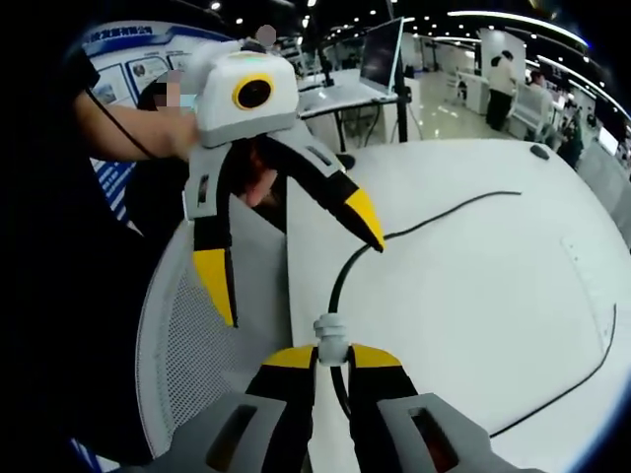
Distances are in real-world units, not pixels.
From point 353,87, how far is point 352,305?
68.0 cm

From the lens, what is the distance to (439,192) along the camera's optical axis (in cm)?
37.9

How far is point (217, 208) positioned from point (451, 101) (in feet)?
15.544

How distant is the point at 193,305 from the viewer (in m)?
0.213

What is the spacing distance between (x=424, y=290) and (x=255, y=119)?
28.2 cm

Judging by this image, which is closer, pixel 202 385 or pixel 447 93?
pixel 202 385

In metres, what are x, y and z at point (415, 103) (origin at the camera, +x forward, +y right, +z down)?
(1.526, 0.873, -1.352)

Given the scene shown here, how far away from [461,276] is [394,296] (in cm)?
11.2

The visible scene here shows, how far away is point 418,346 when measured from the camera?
0.222m

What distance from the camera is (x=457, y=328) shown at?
0.721 ft

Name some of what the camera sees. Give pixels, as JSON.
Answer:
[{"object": "small white cable gland", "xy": [332, 338]}, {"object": "long black cable", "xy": [444, 213]}]

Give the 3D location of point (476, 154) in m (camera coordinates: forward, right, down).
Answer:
(0.451, 0.449, -0.268)

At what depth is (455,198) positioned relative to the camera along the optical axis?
35.9 cm

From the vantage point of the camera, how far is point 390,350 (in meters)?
0.227

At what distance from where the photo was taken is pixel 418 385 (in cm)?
19.0

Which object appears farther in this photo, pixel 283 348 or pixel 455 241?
pixel 455 241

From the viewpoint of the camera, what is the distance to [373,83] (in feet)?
1.588

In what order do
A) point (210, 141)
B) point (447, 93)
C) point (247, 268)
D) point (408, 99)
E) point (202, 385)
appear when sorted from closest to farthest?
point (210, 141) < point (202, 385) < point (247, 268) < point (408, 99) < point (447, 93)
